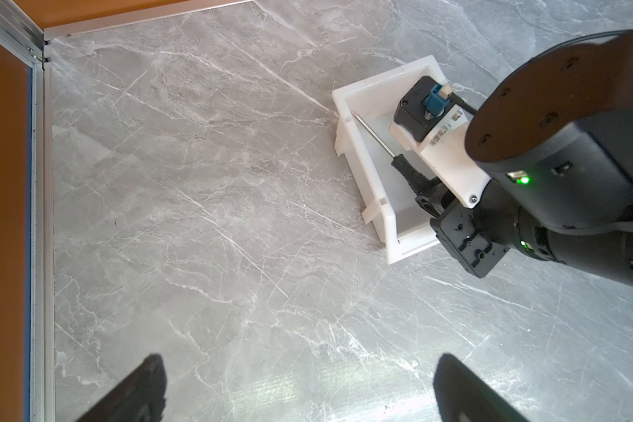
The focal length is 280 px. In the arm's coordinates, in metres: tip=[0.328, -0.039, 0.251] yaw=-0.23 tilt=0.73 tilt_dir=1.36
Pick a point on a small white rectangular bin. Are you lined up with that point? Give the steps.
Small white rectangular bin: pixel (371, 96)
Spot straight below the gripper: (304, 315)
Gap right in the image ≈ 0.079 m
Gap up in the image ≈ 0.227 m
Image right, in the arm's axes = (cos(yaw), sin(yaw)) = (cos(-0.23), sin(-0.23)) = (0.974, -0.228)
Image up, in the arm's axes = (-sin(yaw), cos(yaw)) = (0.228, 0.974)
Move = gap right × image right + gap up × image up = 0.079 × (0.974, -0.228) + 0.227 × (0.228, 0.974) = (0.129, 0.203) m
Target = tip + move = (0.328, -0.039) + (0.129, 0.203) = (0.457, 0.164) m
Distance to move = √(0.129² + 0.203²) = 0.241 m
Lined up (within 0.02 m)? 0.241 ≥ 0.02, so no
